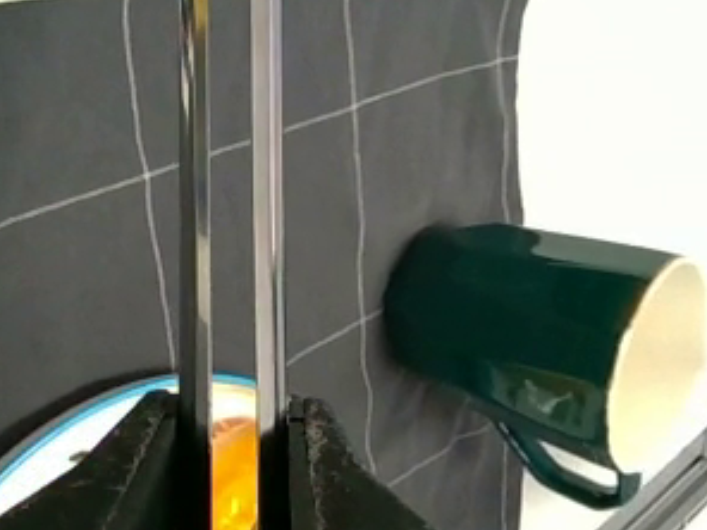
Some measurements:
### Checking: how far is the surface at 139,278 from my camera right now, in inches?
About 11.7 inches from the camera.

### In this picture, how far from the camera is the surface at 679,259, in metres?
It's 0.341 metres away.

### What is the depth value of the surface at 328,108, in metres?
0.349 metres, roughly.

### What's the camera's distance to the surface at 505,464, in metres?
I'd estimate 0.499 metres.

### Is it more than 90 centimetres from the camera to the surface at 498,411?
No.

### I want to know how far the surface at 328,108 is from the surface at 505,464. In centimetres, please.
That's roughly 23.9 centimetres.

